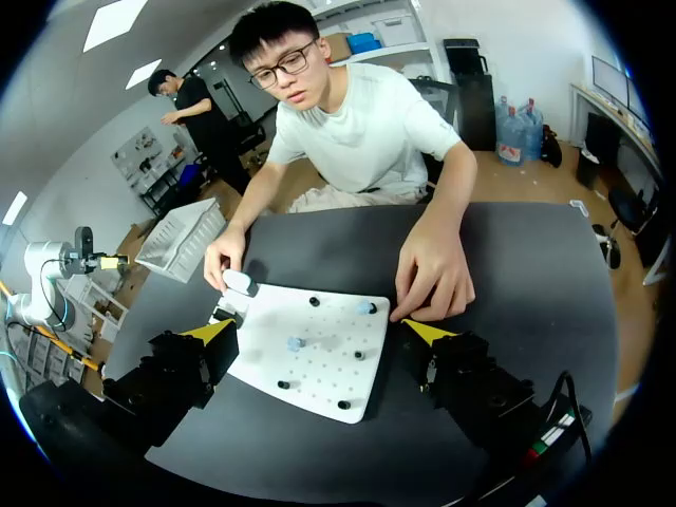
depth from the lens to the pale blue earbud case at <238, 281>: 13.0 in
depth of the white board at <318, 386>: 8.8 in
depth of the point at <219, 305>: 14.6 in
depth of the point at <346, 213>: 16.3 in
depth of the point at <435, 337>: 3.1 in
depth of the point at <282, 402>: 8.9 in
